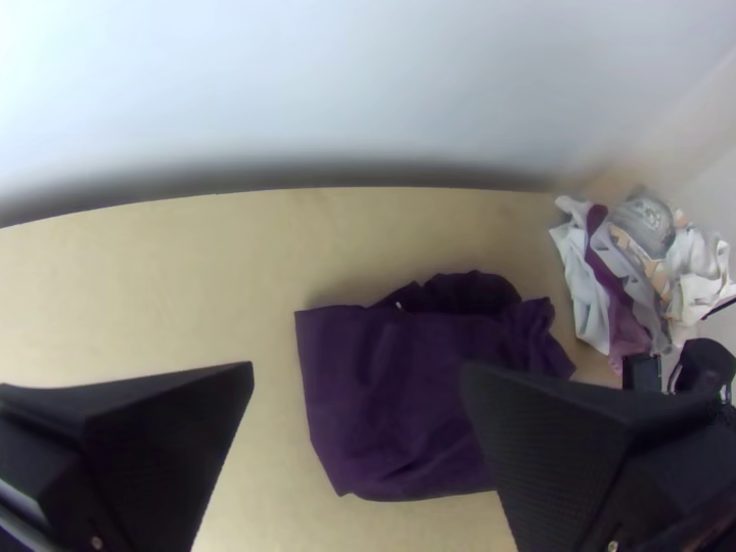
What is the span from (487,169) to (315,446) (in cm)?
59.5

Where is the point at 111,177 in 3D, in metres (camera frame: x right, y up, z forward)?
(-0.352, 0.139, 0.380)

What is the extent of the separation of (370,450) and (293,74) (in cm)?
39.9

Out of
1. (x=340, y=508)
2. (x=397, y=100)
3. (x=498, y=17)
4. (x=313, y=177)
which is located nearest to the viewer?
(x=340, y=508)

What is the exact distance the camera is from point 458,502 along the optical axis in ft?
0.991

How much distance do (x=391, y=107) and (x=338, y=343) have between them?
1.092 feet

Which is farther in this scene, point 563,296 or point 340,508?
point 563,296

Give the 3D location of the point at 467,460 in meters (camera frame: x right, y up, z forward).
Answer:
(0.092, -0.168, 0.282)

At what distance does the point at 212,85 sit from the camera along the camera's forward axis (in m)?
0.329

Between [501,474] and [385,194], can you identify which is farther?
[385,194]

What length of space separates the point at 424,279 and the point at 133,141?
0.402 m

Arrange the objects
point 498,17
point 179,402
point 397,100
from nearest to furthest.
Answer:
point 179,402 < point 498,17 < point 397,100

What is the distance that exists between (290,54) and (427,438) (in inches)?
16.17

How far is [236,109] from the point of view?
1.230 feet

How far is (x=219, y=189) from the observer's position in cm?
48.8

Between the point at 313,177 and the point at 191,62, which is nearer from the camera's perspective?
the point at 191,62

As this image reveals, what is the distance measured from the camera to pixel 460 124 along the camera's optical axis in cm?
51.5

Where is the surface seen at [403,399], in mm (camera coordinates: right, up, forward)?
(31, -107, 293)

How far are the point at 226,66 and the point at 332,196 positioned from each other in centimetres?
19.7

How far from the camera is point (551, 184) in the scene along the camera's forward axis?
78.0 cm

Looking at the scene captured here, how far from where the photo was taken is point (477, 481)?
11.23 inches

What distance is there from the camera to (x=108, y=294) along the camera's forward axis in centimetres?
26.2

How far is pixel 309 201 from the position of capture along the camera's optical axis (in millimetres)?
385
